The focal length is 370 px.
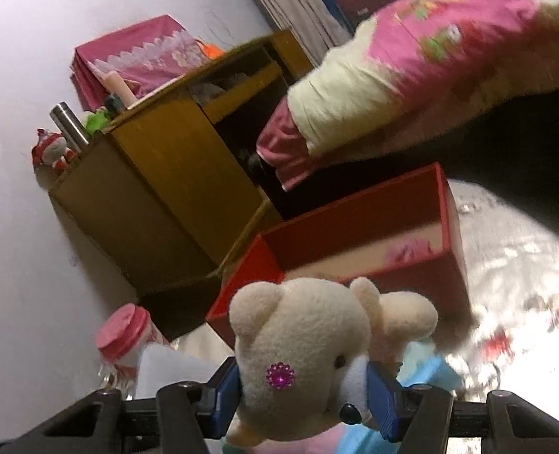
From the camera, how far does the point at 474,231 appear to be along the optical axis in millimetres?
381

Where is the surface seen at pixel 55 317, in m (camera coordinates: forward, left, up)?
(0.991, 0.718, -0.257)

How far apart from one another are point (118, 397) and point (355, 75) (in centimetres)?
56.8

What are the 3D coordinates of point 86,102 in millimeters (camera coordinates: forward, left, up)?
(1255, 757, 515)

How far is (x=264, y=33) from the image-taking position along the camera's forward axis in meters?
2.622

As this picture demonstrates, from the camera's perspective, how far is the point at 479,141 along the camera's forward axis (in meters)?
0.512

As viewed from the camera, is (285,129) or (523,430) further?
(285,129)

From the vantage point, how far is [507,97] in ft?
1.499

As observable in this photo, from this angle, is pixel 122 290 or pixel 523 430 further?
pixel 122 290

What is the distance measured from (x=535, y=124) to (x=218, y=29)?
2.184 m

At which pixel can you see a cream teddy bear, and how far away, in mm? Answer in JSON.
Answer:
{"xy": [299, 349], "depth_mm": 113}

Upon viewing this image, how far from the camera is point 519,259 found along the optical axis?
30.9 cm

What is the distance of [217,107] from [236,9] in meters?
1.761

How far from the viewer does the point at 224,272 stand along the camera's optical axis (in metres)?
1.029

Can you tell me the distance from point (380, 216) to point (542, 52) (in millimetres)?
362

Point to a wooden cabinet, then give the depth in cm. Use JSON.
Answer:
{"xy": [160, 176], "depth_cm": 94.1}

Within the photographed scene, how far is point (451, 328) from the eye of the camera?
0.986ft

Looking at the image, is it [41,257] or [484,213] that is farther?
[41,257]

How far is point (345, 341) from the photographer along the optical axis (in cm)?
11.7
